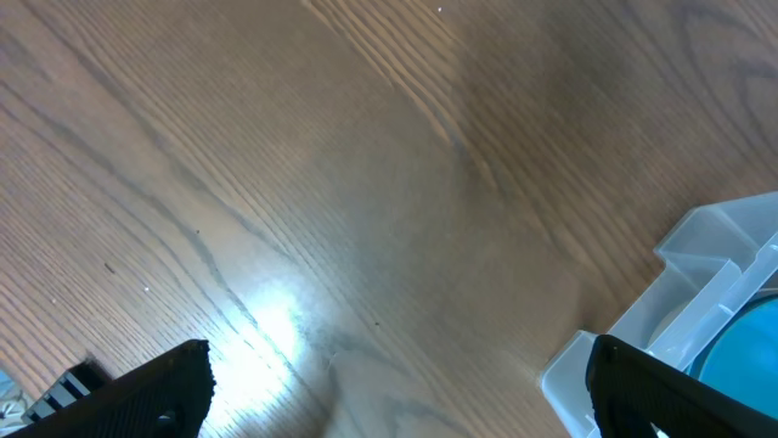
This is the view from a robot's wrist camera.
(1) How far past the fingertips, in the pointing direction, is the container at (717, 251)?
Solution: around 21.5 cm
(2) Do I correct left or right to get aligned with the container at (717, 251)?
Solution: right
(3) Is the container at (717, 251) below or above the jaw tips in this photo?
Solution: above
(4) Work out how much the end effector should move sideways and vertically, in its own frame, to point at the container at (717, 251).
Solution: right: 27.6 cm, down: 9.7 cm
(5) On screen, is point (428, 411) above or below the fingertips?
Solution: below
